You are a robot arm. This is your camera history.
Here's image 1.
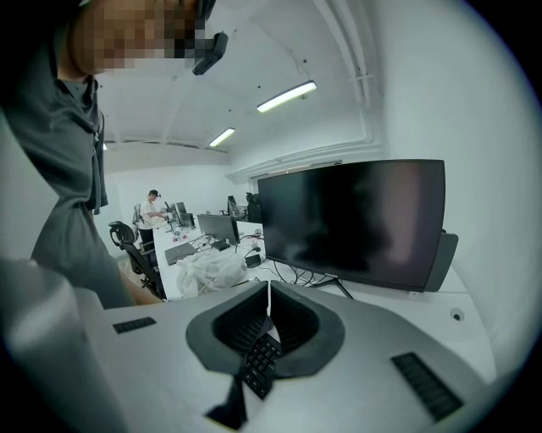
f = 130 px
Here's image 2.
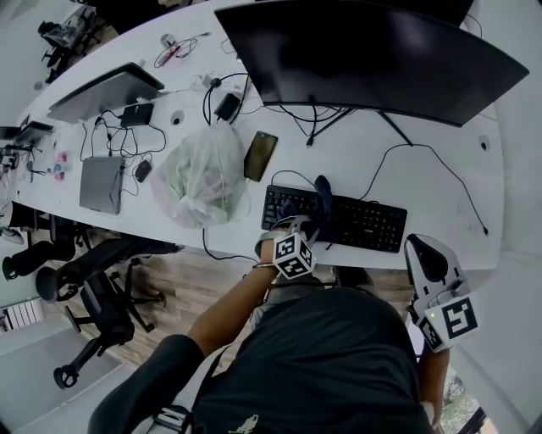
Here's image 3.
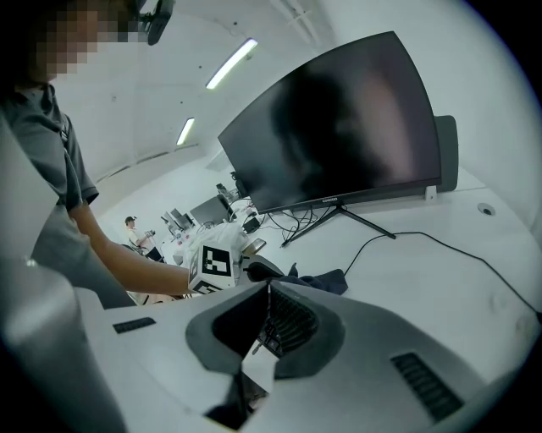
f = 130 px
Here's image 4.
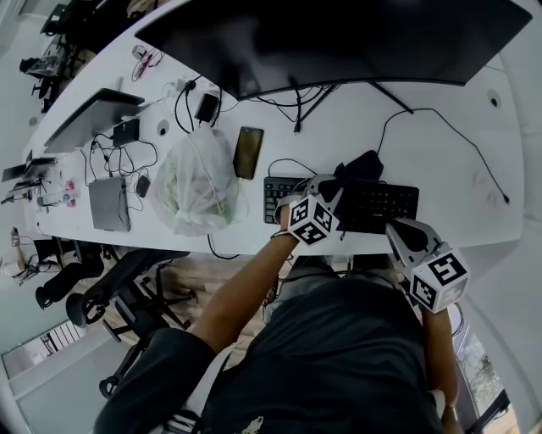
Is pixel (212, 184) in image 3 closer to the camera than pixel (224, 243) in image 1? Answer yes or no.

no

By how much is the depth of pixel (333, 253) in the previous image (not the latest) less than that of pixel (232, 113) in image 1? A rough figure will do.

216 cm

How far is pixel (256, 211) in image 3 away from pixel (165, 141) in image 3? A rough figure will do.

410 cm

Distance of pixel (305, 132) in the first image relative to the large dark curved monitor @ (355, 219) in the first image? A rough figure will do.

316 cm

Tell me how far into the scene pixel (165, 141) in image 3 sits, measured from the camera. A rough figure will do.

273 cm

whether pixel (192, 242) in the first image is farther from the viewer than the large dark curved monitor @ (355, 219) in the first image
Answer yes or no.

yes

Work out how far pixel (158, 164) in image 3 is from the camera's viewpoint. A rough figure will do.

299 cm

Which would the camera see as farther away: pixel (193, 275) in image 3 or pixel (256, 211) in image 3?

pixel (256, 211) in image 3

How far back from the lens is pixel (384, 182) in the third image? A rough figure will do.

25 cm

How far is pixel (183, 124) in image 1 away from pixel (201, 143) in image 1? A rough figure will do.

102 cm

